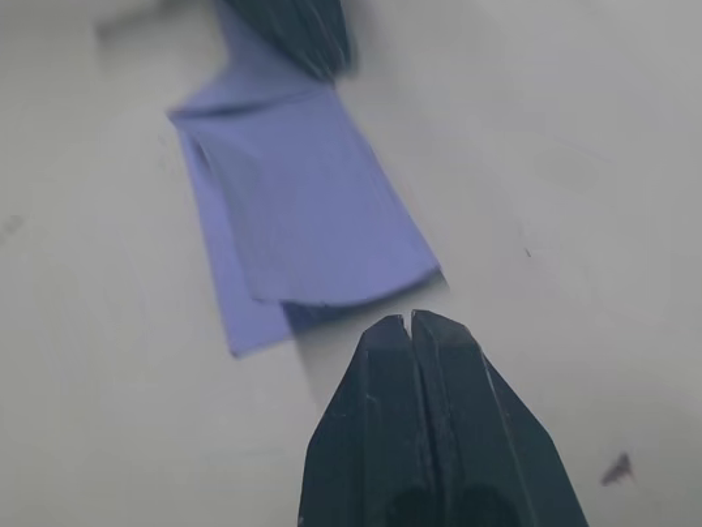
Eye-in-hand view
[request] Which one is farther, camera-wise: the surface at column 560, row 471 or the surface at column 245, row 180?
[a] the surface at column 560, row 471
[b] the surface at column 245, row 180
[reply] b
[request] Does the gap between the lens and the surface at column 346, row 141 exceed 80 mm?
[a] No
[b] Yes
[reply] b
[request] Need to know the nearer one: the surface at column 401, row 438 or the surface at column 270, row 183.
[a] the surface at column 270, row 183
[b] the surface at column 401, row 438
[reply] b
